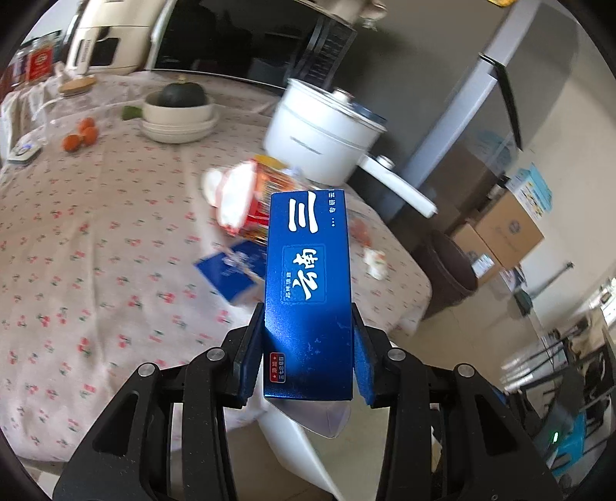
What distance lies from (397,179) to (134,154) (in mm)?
531

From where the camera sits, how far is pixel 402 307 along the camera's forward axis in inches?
13.62

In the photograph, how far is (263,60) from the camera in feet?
1.388

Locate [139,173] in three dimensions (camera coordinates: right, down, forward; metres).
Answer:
(-0.264, -0.123, 0.289)

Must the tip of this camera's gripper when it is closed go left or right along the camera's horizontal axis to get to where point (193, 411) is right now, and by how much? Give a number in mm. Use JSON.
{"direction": "left", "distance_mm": 31}

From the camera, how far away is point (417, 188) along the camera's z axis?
55.9 centimetres

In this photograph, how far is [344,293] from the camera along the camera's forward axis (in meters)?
0.107

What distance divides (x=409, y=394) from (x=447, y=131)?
0.610 m

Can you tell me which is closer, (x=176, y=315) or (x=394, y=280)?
(x=176, y=315)

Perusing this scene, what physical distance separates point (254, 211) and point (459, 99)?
574mm

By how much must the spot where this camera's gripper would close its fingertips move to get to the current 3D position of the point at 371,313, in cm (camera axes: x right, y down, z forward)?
(8.7, 4.8, 17.7)

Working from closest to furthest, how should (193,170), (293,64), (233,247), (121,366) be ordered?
(121,366) < (233,247) < (193,170) < (293,64)

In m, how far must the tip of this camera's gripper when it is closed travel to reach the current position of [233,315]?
0.127

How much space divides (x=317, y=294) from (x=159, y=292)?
18.6cm

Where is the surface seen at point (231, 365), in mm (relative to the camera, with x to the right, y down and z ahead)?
(-27, 40, 74)

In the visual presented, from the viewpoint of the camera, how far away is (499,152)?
648 millimetres

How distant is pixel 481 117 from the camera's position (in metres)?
0.409

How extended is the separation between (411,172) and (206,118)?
508 mm

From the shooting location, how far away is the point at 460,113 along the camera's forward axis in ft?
1.357

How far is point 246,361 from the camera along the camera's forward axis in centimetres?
7.6

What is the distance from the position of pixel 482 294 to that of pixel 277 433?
5.455ft

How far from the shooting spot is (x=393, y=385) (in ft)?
0.213

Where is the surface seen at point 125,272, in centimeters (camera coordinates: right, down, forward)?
(-19.4, 2.2, 19.8)

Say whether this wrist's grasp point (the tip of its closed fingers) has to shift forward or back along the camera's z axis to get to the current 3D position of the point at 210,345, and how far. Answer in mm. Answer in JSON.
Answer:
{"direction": "forward", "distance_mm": 69}

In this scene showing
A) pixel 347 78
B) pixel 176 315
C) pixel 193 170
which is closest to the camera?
pixel 176 315

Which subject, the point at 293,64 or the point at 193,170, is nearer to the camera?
the point at 193,170

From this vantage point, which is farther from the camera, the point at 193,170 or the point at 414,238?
the point at 414,238
